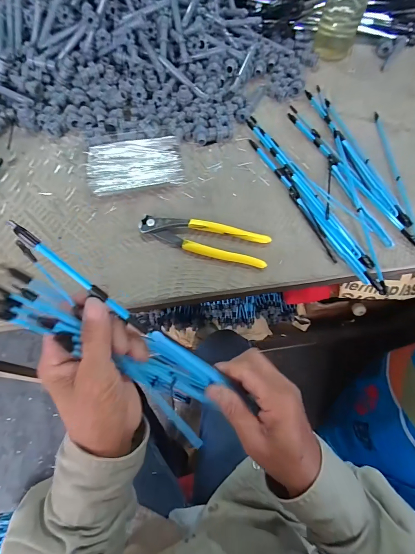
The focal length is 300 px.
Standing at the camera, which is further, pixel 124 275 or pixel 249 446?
pixel 124 275

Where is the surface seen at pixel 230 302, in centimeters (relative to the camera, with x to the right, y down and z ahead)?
(6.0, 6.7, 80.3)

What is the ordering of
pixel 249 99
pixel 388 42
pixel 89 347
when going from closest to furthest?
pixel 89 347 < pixel 249 99 < pixel 388 42

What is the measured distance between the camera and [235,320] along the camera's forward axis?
88.0 cm

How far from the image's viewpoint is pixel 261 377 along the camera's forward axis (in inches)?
10.02

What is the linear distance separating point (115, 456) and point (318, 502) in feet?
0.538

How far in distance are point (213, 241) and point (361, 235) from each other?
7.59 inches

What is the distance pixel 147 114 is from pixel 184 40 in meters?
0.140

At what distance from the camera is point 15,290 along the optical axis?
8.38 inches

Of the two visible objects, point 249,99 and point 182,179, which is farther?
point 249,99

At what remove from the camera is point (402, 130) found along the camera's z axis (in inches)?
19.12

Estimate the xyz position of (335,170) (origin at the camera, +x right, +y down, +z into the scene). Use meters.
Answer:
(0.186, -0.154, 0.438)

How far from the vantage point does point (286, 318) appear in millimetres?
1000

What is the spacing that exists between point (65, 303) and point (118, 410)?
9.0 cm

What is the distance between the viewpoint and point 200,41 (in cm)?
48.4

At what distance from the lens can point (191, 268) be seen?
37.8 centimetres

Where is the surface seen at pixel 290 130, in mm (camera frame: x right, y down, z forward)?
(130, -231, 475)

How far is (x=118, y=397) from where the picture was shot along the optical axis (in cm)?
22.2

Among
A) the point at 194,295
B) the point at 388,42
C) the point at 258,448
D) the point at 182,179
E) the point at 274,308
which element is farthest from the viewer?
the point at 274,308

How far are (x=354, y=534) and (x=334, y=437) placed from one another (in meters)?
0.727

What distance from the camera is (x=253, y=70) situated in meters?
0.514

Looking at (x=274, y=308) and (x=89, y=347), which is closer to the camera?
(x=89, y=347)

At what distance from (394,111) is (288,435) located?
1.754ft
